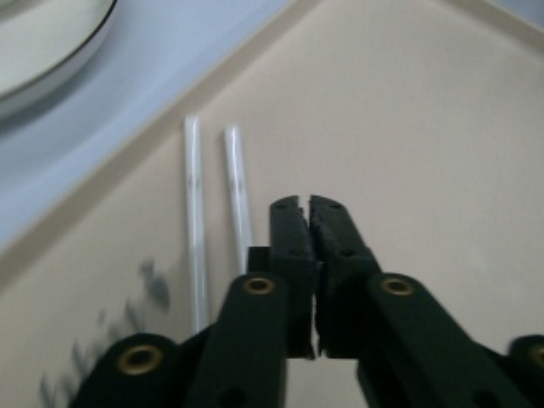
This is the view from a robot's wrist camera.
Which is farther from the spot the photo was taken from, pixel (288, 255) or the tray seen at (441, 128)? Tell me briefly.
Answer:
My answer is the tray seen at (441, 128).
What's farther from the viewpoint: pixel (517, 22) or the chopsticks seen at (196, 204)? Tell me briefly.
Answer:
Pixel (517, 22) is the farther one.
Which is closer: pixel (391, 60), pixel (147, 252)? Tell me briefly.
Answer:
Going with pixel (147, 252).
What depth would a depth sensor at the camera report for the saucer seen at (4, 58)? Tell me briefly.
Answer:
I'd estimate 17.1 centimetres.
Pixel (368, 232) and pixel (277, 262): which is further from the camera? Tell me briefly.
Answer:
Pixel (368, 232) is further.
Now find how far the saucer seen at (4, 58) is from pixel (72, 92). Tell me briefly.
Answer:
3.3 centimetres
